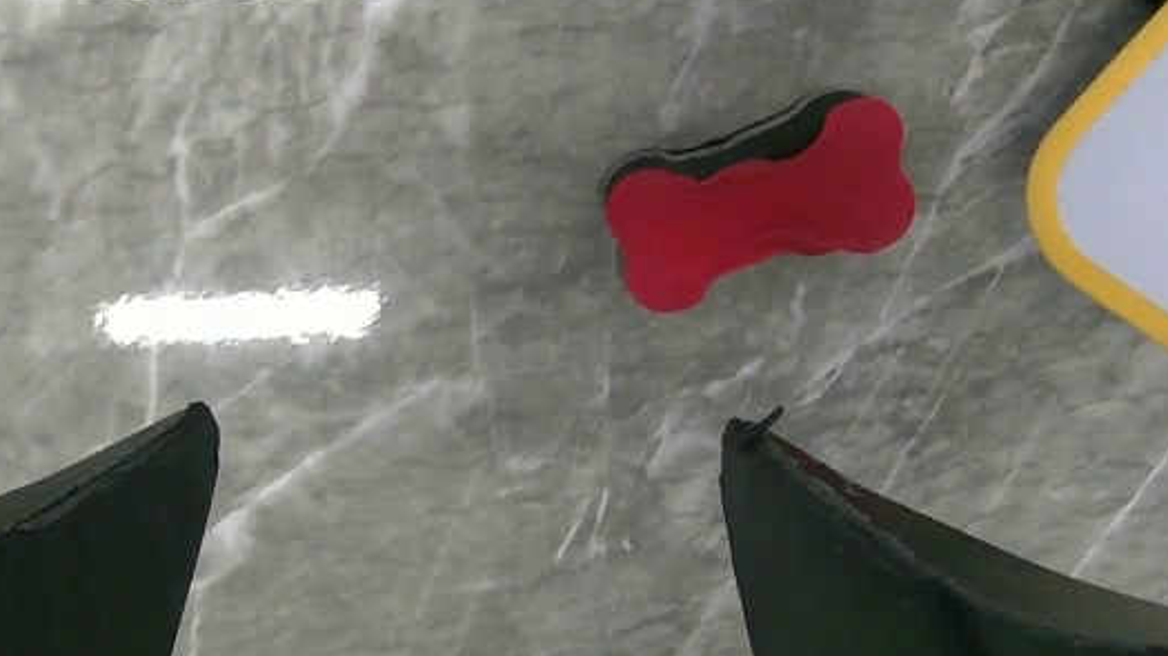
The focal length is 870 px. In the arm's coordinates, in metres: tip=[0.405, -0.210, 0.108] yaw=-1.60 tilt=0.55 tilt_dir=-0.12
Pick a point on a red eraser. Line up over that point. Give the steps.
Red eraser: pixel (839, 199)
Going straight down, the gripper lands at: (466, 285)
Offset right in the image ≈ 0.089 m
Offset up in the image ≈ 0.028 m
Image right, in the arm's axes = (cos(yaw), sin(yaw)) = (cos(-1.60), sin(-1.60)) = (-0.029, -1.000)
Image up, in the arm's axes = (-sin(yaw), cos(yaw)) = (1.000, -0.029)
Move = offset right × image right + offset up × image up = 0.089 × (-0.029, -1.000) + 0.028 × (1.000, -0.029) = (0.025, -0.090) m
Goal = tip + move = (0.405, -0.210) + (0.025, -0.090) = (0.430, -0.300) m
Length of the move = √(0.025² + (-0.090)²) = 0.093 m
Lined up already (within 0.02 m)? 0.093 ≥ 0.02, so no
